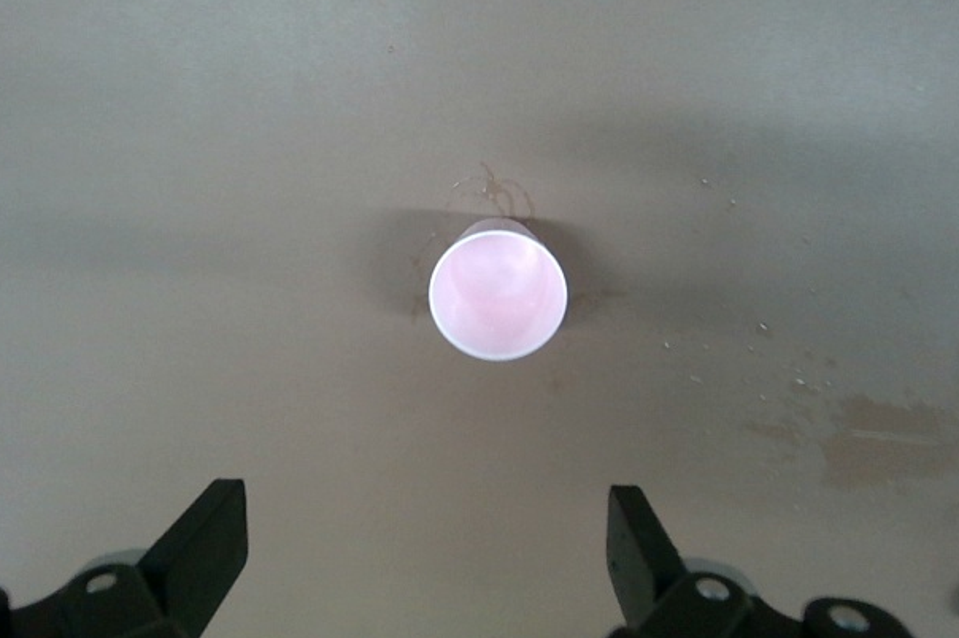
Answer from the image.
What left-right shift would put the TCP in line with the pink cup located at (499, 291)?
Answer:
About 3.2 cm right, I think.
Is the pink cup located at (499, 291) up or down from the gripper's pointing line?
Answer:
Go up.
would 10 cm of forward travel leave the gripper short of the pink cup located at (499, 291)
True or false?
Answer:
true
